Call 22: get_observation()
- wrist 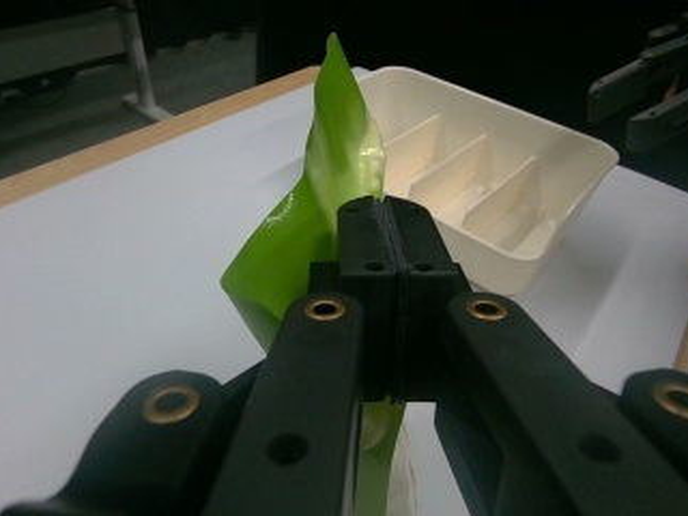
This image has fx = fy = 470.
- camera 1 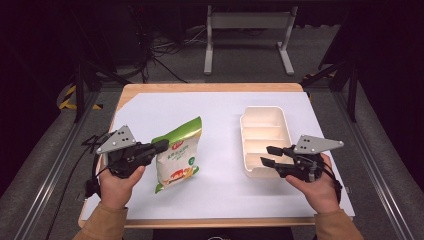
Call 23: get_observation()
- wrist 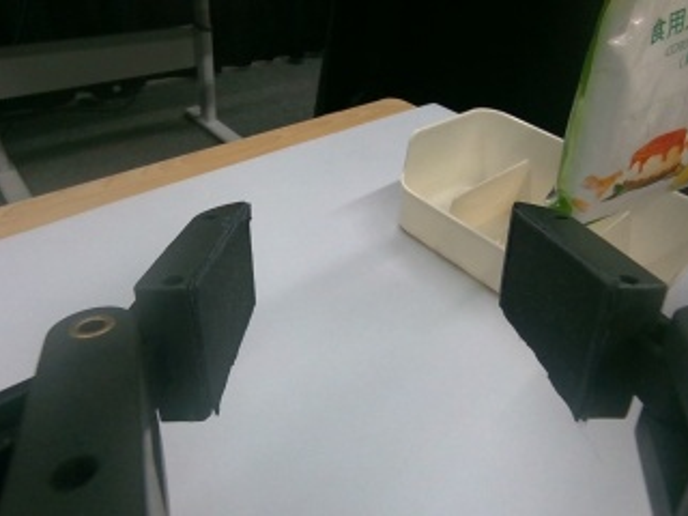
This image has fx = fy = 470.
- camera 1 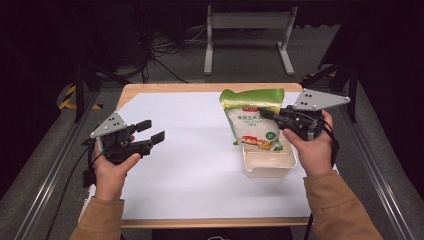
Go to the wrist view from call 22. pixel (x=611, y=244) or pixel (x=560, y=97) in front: pixel (x=611, y=244)
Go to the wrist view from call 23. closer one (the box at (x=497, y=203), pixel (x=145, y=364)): pixel (x=145, y=364)
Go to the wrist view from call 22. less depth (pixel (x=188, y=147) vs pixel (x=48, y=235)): pixel (x=48, y=235)
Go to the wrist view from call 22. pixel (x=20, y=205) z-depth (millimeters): 411
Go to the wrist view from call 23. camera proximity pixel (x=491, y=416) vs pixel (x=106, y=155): pixel (x=491, y=416)
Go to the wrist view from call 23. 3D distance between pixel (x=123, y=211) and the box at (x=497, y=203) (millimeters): 348
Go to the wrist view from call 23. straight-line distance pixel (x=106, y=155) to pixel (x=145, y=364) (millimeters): 1884
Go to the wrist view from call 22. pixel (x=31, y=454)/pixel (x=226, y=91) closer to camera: pixel (x=31, y=454)
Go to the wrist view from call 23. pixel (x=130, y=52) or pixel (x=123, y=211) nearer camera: pixel (x=123, y=211)
